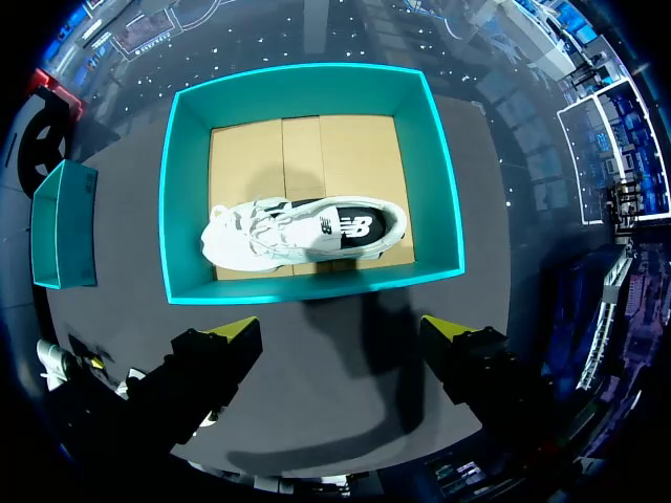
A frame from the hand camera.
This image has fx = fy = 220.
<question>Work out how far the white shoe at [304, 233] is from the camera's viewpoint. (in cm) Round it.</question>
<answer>27 cm</answer>
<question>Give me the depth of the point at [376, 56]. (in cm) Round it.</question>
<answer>38 cm</answer>
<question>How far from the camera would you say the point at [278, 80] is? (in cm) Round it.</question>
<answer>25 cm</answer>
